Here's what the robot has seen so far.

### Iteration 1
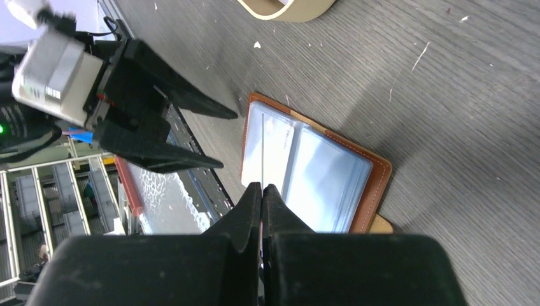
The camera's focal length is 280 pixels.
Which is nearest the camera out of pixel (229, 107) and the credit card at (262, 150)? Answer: credit card at (262, 150)
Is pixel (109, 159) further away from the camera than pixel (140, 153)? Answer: yes

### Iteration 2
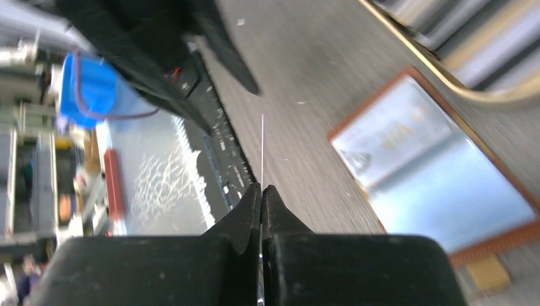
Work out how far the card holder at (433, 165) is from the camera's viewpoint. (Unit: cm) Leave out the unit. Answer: 21.9
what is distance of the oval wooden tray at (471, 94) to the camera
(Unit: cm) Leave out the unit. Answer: 18.1
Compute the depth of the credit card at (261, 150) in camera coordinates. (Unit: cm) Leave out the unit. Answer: 37.6
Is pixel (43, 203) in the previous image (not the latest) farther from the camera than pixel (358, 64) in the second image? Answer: yes
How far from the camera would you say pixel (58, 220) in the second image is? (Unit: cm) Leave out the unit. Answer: 328.2

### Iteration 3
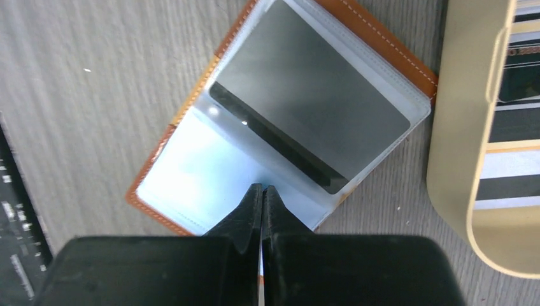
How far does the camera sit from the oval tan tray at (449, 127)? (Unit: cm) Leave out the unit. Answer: 12.4
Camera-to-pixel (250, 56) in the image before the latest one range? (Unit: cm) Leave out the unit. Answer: 40.4

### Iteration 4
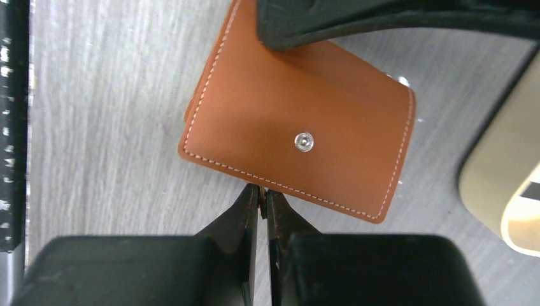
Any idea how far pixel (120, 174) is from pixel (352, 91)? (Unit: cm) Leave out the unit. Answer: 14.1
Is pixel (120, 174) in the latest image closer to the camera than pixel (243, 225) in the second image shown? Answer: no
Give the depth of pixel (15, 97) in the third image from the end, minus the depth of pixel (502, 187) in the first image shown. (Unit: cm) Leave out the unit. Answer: 374.1
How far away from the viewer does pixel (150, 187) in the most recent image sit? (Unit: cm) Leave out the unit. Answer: 17.2
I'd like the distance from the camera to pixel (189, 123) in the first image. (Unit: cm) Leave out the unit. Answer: 42.7
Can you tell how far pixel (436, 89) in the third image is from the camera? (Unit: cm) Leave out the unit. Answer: 13.6
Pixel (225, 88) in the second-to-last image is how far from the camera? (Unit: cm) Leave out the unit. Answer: 13.2
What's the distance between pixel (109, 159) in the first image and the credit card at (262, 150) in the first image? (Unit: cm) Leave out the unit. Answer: 476.7
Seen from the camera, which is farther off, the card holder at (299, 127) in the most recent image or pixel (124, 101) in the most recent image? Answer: pixel (124, 101) in the most recent image
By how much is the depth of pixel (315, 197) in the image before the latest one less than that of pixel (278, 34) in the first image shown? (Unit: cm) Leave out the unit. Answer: 8.7
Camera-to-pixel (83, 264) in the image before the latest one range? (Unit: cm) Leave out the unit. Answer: 3.2
